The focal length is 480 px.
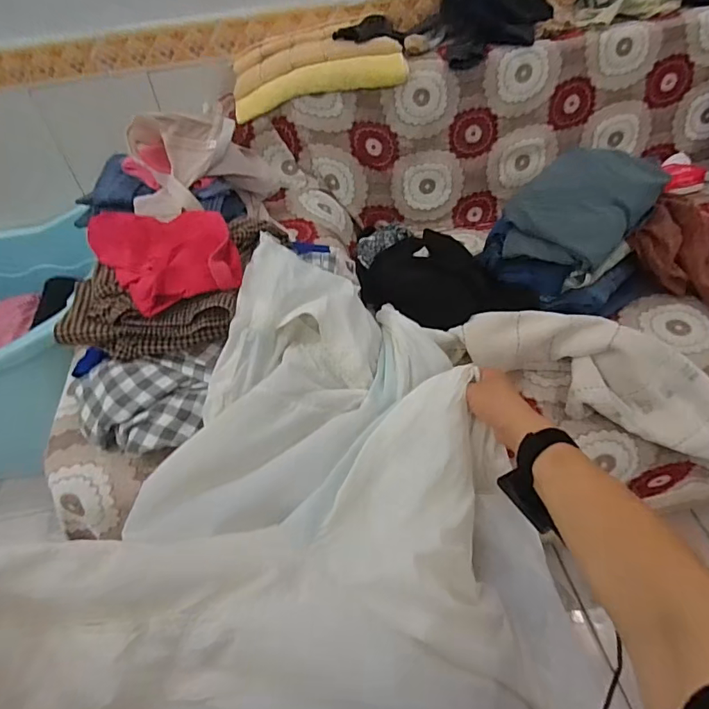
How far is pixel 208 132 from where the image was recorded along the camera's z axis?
811 mm

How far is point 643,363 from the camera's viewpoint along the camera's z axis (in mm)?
700

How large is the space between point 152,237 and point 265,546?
0.46 m

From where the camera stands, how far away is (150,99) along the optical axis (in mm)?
1078

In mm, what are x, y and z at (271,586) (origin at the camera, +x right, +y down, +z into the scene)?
(-73, 203, 423)

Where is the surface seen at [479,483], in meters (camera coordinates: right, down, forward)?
(0.153, 0.157, 0.592)

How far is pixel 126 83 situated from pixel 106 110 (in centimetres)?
8.5

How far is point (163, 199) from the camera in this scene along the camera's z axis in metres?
0.76

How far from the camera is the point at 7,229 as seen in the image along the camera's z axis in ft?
4.03

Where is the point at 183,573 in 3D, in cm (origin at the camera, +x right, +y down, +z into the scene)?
(-14.2, 18.2, 40.2)

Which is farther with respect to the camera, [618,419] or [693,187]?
[693,187]

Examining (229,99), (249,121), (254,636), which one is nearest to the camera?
(254,636)

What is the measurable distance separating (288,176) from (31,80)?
58.3 centimetres

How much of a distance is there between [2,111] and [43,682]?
45.88 inches

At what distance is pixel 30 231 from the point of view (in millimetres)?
1252

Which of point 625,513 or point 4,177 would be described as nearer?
point 625,513

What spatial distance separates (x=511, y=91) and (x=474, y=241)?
32.3cm

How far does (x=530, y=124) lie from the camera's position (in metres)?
1.05

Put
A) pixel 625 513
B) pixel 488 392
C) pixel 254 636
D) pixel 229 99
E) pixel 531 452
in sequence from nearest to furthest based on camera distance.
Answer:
pixel 625 513 < pixel 254 636 < pixel 531 452 < pixel 488 392 < pixel 229 99

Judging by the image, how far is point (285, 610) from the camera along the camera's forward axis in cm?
41.7

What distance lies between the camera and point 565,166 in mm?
815

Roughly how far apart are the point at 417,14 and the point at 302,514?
3.560 feet
